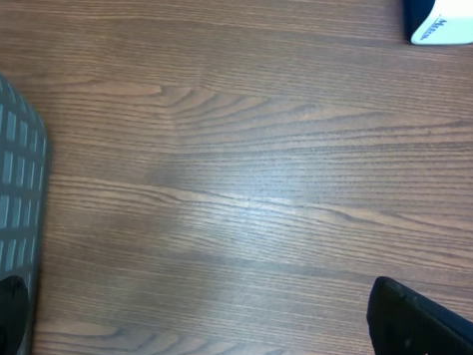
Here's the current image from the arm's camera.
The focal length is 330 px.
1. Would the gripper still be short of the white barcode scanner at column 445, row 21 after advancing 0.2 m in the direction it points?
Yes
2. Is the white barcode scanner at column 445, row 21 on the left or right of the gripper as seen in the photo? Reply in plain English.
Measured against the claw, the white barcode scanner at column 445, row 21 lies right.
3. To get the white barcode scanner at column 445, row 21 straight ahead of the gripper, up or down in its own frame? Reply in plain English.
To aim directly at the white barcode scanner at column 445, row 21, the end effector must shift, in its own frame, up.
